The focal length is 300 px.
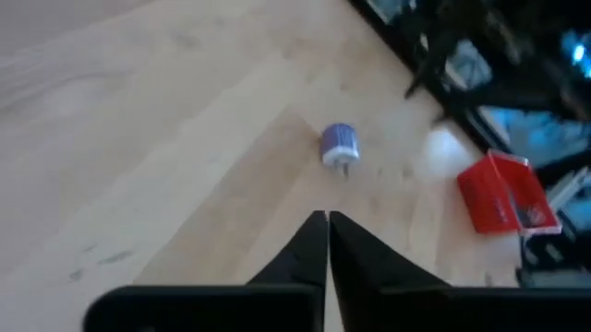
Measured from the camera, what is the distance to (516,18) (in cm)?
20.6

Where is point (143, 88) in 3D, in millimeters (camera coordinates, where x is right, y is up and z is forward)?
(-109, 58, 210)

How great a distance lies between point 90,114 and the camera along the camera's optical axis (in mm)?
184

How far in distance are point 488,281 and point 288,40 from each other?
0.376m

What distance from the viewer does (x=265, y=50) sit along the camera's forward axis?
0.300 meters

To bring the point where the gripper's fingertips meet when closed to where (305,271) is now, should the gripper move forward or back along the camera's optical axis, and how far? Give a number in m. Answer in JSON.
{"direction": "back", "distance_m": 0.046}

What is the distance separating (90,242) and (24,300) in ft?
0.112

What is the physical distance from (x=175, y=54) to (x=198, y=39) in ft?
0.101

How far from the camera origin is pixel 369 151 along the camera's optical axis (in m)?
0.332

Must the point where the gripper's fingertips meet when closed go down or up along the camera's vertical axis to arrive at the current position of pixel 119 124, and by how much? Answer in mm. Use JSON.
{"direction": "up", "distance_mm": 48}

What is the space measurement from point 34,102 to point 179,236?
112mm

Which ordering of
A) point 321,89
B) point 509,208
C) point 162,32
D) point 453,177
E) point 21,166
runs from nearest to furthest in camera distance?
point 21,166 < point 162,32 < point 321,89 < point 509,208 < point 453,177

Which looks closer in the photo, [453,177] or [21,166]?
[21,166]

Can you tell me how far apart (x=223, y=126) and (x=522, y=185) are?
1.515 ft

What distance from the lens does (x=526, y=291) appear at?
0.036m

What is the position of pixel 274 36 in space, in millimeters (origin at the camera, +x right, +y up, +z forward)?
(-25, 142, 318)

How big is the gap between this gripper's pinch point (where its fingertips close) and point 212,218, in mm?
115

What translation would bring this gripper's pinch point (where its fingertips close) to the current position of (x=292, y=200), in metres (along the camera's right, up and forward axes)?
(-0.015, -0.007, 0.136)

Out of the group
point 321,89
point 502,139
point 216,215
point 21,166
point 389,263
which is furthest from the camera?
point 502,139

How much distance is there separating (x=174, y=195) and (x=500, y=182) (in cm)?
39.0

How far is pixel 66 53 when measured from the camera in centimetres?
18.9

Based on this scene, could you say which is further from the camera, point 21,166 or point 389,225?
point 389,225

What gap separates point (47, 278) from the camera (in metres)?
0.143

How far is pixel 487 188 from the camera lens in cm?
39.6

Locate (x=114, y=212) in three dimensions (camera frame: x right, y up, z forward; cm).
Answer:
(-10.5, -2.5, 17.0)

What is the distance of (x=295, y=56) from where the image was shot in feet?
1.062
